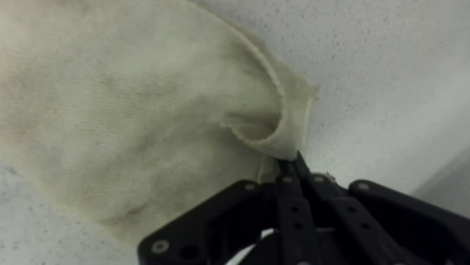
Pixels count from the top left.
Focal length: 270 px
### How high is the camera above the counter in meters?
roughly 0.150 metres

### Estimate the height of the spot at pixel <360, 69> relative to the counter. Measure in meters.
roughly 0.000 metres

